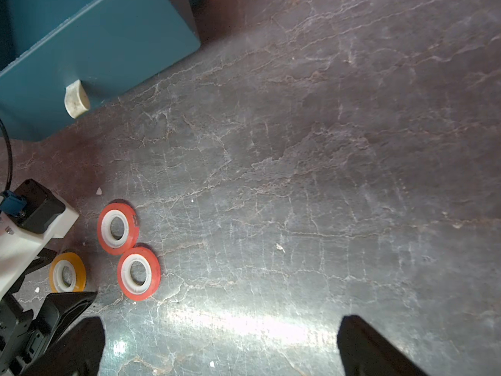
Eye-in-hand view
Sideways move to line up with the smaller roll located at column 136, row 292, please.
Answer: Close to 8.8 cm to the left.
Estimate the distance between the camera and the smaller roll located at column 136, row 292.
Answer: Estimated at 27.6 cm.
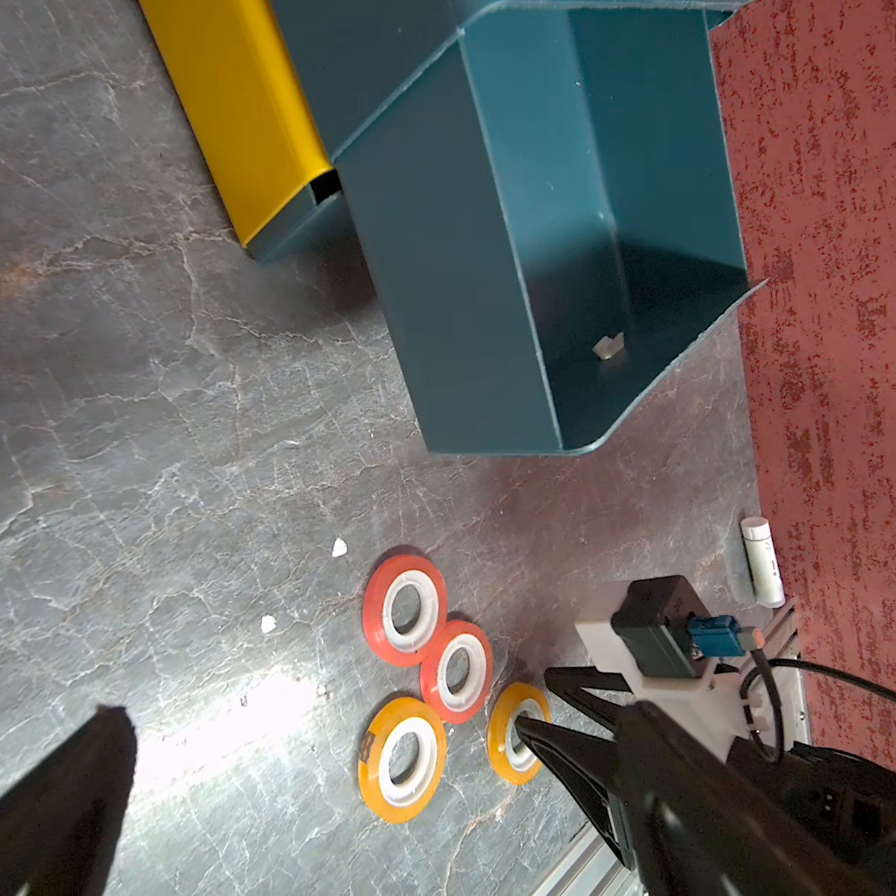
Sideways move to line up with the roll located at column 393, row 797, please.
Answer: Close to 0.9 cm to the right.
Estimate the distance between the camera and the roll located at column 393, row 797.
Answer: Estimated at 25.9 cm.
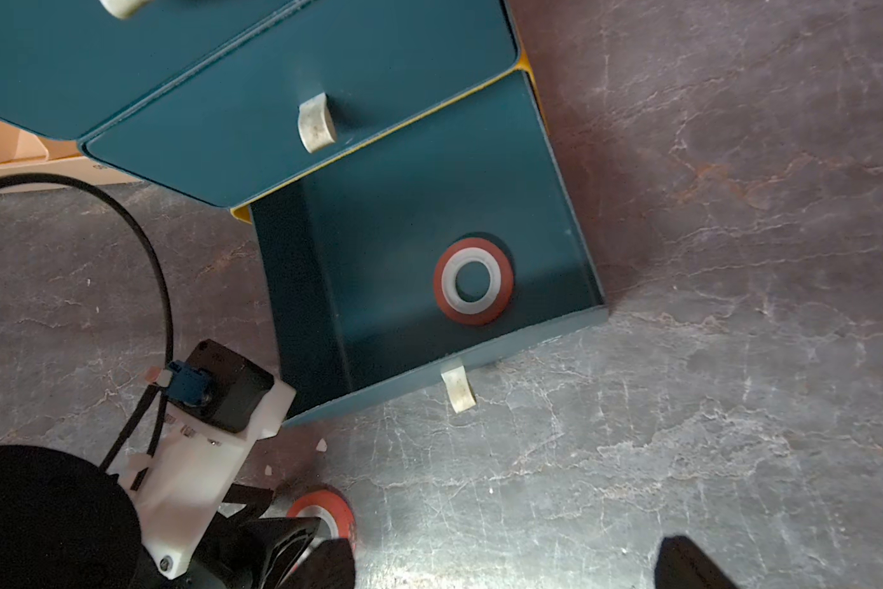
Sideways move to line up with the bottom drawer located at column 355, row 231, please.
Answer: Close to 10.6 cm to the left.
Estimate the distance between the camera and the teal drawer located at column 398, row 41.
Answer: Estimated at 17.7 cm.
